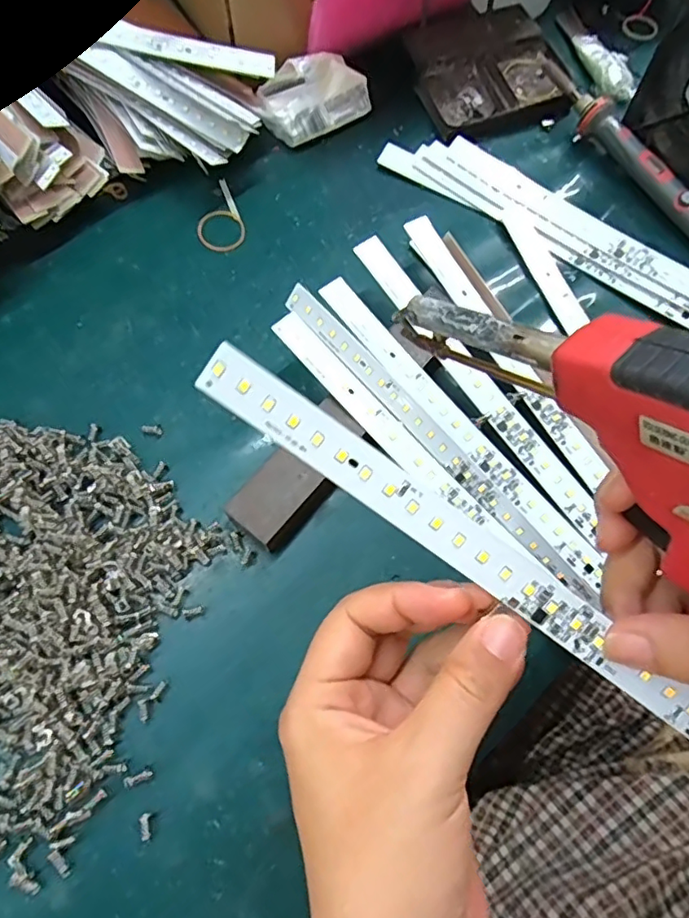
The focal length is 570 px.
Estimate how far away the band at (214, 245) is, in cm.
39.4
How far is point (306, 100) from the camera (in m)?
0.407
